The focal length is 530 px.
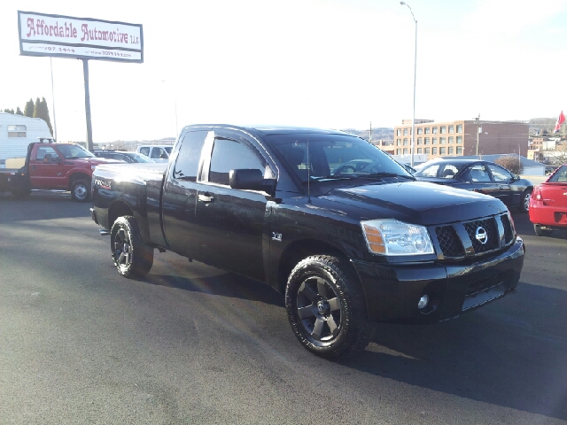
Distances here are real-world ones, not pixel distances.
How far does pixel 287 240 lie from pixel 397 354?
1281mm

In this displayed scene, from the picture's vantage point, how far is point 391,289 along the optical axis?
145 inches

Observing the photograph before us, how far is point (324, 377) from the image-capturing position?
12.6 feet

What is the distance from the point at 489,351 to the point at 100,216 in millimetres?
5281

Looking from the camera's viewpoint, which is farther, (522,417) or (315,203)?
(315,203)

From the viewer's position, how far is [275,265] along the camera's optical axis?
4.52 m

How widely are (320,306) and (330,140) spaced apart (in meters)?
1.88

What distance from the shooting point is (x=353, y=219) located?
393 centimetres

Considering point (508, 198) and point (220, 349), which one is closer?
point (220, 349)

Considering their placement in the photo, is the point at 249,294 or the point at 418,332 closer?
the point at 418,332

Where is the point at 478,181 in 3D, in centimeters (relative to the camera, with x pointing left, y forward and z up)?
(-435, 1177, 68)

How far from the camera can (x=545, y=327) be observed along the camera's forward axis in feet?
15.8

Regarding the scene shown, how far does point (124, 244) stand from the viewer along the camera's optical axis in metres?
6.71

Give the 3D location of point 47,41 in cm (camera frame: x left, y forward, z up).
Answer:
(1399, 3131, 1016)

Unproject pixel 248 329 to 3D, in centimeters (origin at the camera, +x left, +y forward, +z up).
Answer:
(32, 484, -107)

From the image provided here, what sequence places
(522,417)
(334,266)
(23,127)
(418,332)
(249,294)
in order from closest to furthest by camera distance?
(522,417) < (334,266) < (418,332) < (249,294) < (23,127)

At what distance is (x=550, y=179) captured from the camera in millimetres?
9039

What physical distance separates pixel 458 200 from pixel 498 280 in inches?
28.6

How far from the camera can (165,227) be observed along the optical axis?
591cm

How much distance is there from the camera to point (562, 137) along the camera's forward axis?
75.9m

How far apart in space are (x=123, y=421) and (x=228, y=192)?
2.34 metres

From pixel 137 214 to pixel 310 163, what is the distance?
2626mm

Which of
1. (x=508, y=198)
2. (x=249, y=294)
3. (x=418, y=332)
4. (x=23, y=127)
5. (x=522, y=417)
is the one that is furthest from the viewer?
(x=23, y=127)
